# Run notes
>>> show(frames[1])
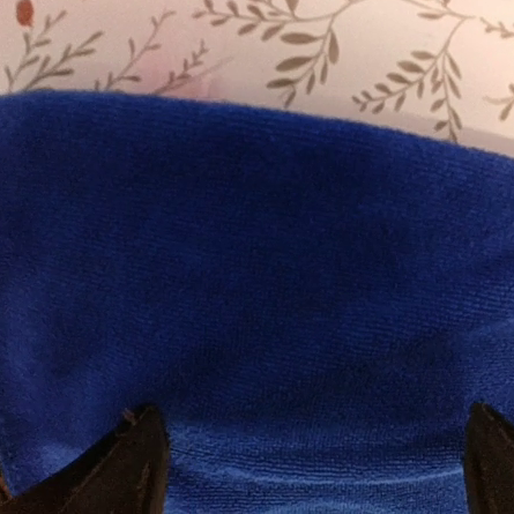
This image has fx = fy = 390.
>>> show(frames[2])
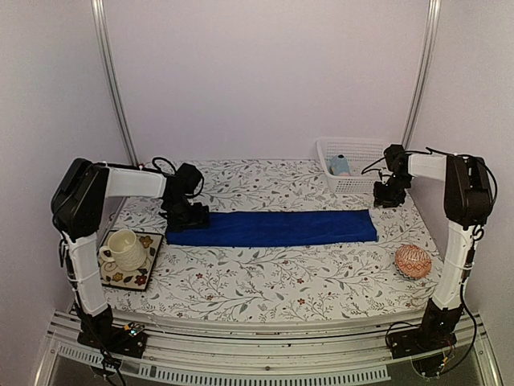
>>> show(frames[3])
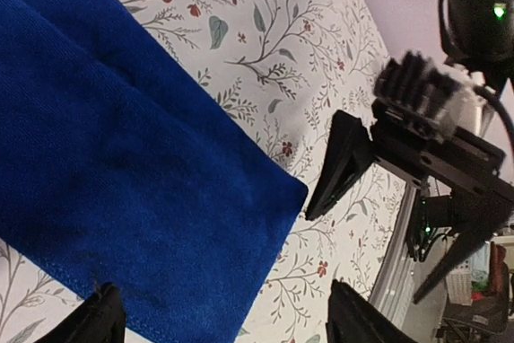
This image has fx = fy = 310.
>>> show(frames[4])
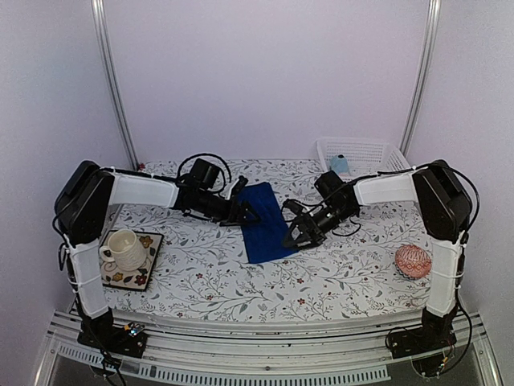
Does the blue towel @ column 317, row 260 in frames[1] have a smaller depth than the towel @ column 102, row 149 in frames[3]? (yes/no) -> Yes
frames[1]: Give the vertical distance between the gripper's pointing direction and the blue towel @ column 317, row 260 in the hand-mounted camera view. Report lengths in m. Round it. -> Up by 0.04 m
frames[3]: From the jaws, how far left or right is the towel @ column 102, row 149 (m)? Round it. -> Left by 0.06 m
